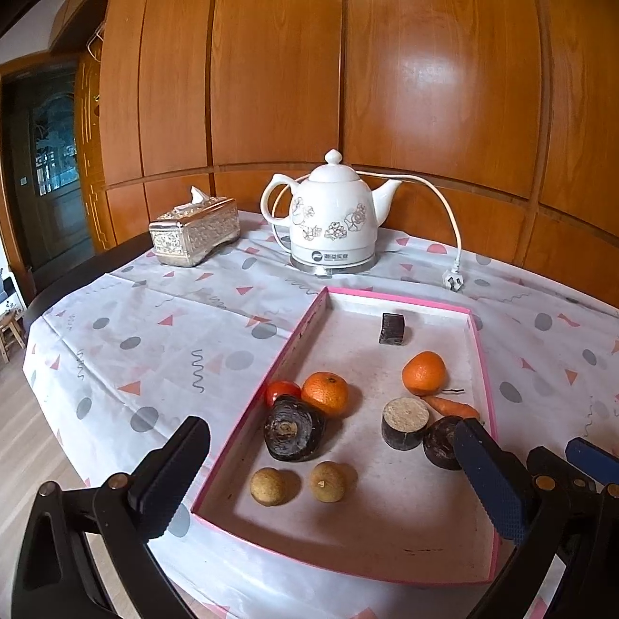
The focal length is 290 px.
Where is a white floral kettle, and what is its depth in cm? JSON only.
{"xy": [334, 222], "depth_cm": 41.7}
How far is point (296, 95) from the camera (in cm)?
47.0
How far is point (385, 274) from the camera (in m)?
0.457
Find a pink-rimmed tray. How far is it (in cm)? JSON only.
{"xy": [480, 362], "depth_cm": 26.0}
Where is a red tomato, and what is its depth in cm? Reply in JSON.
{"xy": [278, 390], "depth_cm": 22.7}
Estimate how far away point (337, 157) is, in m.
0.407
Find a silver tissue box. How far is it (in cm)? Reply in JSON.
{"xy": [194, 232], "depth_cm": 48.7}
